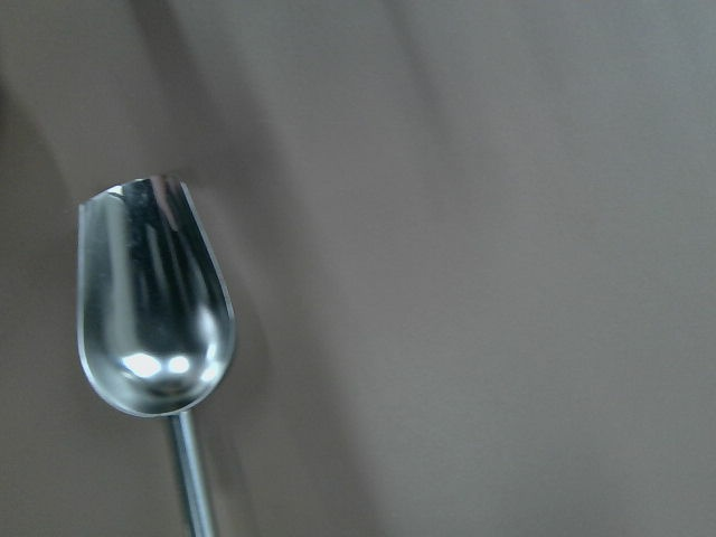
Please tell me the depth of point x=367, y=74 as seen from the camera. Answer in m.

Its depth is about 0.319 m.

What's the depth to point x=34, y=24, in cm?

The camera is 33.4 cm from point x=34, y=24.

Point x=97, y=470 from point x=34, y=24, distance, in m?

About 0.304 m apart.

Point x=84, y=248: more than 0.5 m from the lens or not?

no

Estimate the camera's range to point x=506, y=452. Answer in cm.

Point x=506, y=452 sits about 33.7 cm away.

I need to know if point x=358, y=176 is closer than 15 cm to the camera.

no

